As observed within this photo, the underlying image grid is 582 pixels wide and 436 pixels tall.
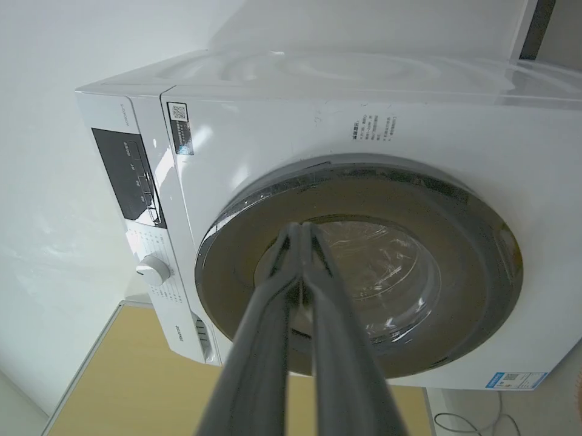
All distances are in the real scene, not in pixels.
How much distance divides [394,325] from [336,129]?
1.327ft

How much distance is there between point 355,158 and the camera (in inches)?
13.53

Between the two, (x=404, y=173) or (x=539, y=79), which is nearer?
(x=404, y=173)

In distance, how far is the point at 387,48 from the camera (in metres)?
0.723

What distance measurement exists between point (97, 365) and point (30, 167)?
79.8cm

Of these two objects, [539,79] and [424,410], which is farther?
[424,410]

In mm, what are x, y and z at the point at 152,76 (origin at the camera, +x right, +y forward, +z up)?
(-210, 449, 215)

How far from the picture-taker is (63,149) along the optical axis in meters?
1.001

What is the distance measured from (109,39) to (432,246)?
931 mm

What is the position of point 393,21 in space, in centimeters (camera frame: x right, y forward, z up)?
(24.4, 68.9, 46.8)

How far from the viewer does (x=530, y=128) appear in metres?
0.325

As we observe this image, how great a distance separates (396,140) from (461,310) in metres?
0.306

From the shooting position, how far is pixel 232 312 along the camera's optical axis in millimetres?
510

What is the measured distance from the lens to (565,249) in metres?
0.419

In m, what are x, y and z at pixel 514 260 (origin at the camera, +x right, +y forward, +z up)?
(0.300, 0.388, -0.057)

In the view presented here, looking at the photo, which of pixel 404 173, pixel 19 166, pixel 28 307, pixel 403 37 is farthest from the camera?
pixel 28 307

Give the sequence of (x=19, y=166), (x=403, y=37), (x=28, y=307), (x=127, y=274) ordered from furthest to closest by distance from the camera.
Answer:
(x=28, y=307), (x=127, y=274), (x=19, y=166), (x=403, y=37)

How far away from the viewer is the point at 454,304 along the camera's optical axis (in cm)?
46.6

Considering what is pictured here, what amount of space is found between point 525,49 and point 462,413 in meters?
1.117

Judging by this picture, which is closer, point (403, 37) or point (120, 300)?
point (403, 37)

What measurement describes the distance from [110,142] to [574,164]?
0.592 metres

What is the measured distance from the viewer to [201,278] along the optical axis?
0.460 m

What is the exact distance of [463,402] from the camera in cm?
98.2
